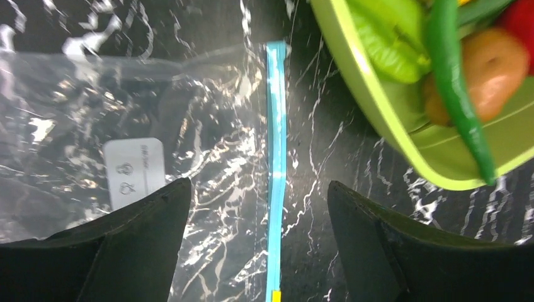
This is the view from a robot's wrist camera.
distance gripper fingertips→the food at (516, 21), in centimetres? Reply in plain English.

The food at (516, 21) lies roughly 26.4 centimetres from the fingertips.

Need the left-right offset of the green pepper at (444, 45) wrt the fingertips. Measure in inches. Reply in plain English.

Laterally, the green pepper at (444, 45) lies away from the gripper tips by 5.4 inches right.

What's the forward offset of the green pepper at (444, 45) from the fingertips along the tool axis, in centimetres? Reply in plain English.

In the pointing direction, the distance still to close between the jaws and the green pepper at (444, 45) is 10.5 centimetres.

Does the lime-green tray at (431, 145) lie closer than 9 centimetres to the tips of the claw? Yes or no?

no

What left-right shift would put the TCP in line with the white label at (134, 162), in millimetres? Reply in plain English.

Relative to the jaws, the side-to-side position of the white label at (134, 162) is 103 millimetres left.

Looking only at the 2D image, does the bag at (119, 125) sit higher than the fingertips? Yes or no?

Yes.

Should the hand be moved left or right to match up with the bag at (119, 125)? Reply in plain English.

The lateral correction needed for the bag at (119, 125) is to the left.

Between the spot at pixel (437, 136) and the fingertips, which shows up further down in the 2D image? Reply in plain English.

The fingertips are further down in the 2D image.

